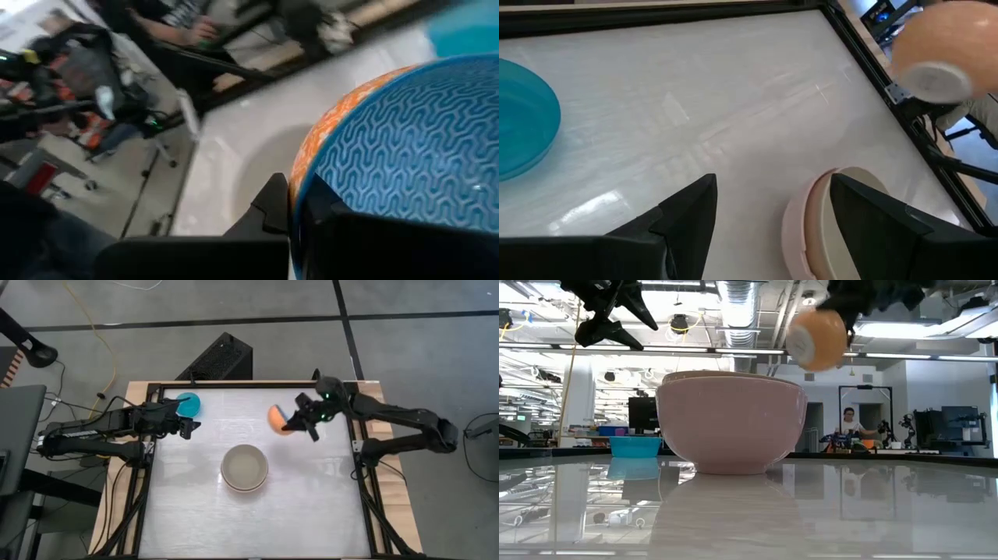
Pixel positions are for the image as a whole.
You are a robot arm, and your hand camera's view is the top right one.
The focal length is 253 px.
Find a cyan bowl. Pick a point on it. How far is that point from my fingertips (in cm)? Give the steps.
Where the fingertips would meet: pixel (773, 186), depth ≈ 11.0 cm
Cyan bowl: pixel (521, 116), depth ≈ 25.3 cm
Ahead = object depth - fingertip depth = 25.3 - 11.0 = 14.3 cm
Right of the fingertips ≈ -24.2 cm
Down from the fingertips ≈ -4.5 cm
Total distance = √(ahead² + right² + down²) = √(14.3² + (-24.2)² + (-4.5)²) = 28.5 cm
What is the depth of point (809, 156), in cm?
46.9
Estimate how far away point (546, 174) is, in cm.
25.5
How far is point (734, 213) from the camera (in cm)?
34.6
